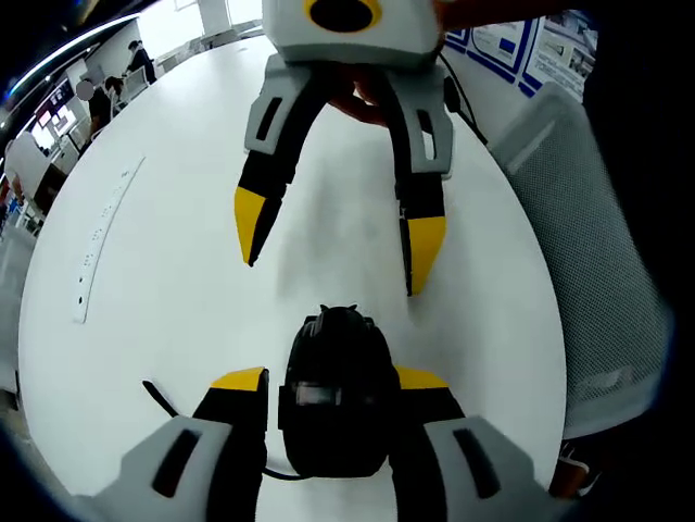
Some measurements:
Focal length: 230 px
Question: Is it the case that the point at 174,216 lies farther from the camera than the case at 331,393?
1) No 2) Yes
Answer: 2) Yes

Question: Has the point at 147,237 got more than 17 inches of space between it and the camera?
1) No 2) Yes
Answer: 1) No

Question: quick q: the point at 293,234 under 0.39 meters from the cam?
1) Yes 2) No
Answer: 1) Yes

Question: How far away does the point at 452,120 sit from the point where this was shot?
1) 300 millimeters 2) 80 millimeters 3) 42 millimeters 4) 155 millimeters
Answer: 1) 300 millimeters

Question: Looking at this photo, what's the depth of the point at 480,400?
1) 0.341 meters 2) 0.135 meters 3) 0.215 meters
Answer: 2) 0.135 meters

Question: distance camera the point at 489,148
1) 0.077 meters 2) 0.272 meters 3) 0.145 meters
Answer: 2) 0.272 meters

